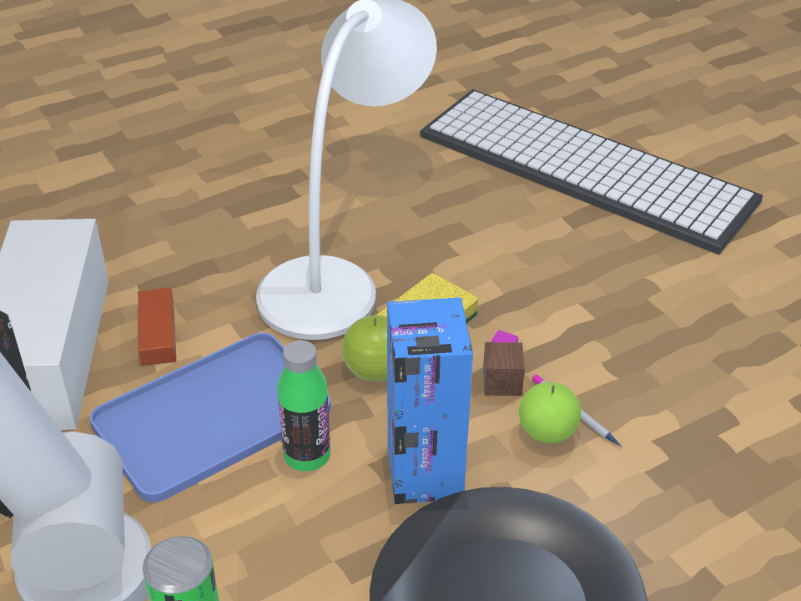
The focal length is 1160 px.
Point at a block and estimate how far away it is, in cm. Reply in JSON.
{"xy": [156, 326], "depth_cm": 125.0}
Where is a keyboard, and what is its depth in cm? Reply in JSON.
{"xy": [596, 169], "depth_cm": 148.6}
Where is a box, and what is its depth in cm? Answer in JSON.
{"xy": [54, 306], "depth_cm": 117.0}
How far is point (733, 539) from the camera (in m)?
1.071
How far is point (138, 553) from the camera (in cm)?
101.4
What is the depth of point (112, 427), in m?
1.168
